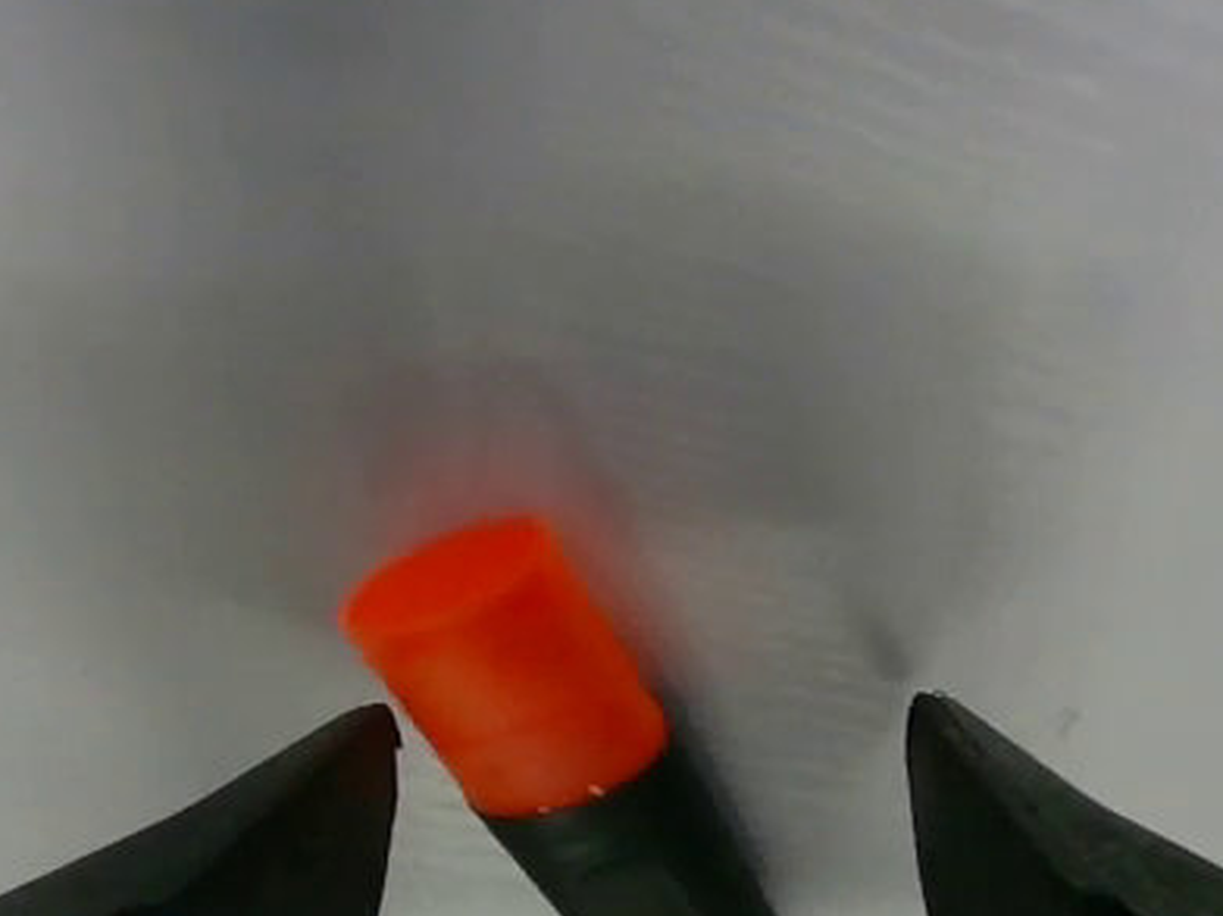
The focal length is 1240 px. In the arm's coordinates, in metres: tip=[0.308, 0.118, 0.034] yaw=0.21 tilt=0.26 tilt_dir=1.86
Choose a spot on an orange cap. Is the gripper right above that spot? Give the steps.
Orange cap: at (477, 626)
Spot straight below the gripper: (651, 724)
Offset right in the picture ≈ -0.019 m
Offset up in the picture ≈ 0.017 m
Picture right, in the arm's axes = (cos(yaw), sin(yaw)) = (cos(0.21), sin(0.21)) = (0.978, 0.208)
Picture up, in the arm's axes = (-sin(yaw), cos(yaw)) = (-0.208, 0.978)
Move = offset right × picture right + offset up × picture up = -0.019 × (0.978, 0.208) + 0.017 × (-0.208, 0.978) = (-0.022, 0.013) m
Goal = tip + move = (0.308, 0.118) + (-0.022, 0.013) = (0.286, 0.131) m
Distance to move = √((-0.022)² + 0.013²) = 0.026 m
Lined up (within 0.02 m)? 0.026 ≥ 0.02, so no
